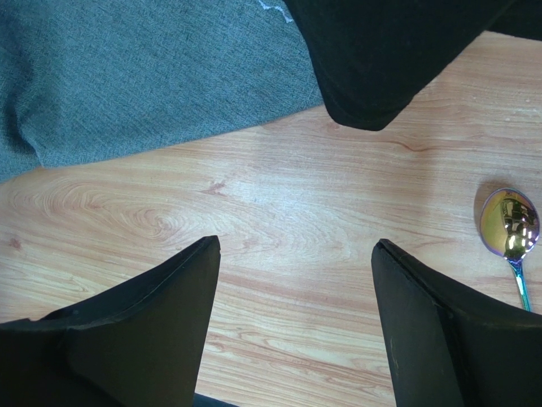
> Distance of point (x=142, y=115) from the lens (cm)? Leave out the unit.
32.1
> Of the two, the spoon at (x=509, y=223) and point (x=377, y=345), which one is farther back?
point (x=377, y=345)
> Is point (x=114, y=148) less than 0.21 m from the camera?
No
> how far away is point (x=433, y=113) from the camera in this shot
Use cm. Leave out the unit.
23.6
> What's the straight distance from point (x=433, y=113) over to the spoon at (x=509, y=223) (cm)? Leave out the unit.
8.4
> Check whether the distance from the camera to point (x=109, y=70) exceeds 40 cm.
No
